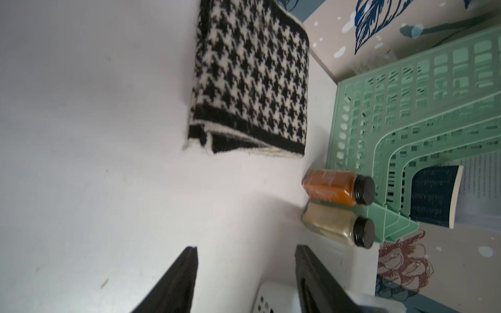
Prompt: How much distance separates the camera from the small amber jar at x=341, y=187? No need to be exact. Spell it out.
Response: Twenty-eight centimetres.

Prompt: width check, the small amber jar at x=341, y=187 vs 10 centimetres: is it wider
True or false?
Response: False.

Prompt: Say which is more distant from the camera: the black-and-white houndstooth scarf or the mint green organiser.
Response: The mint green organiser.

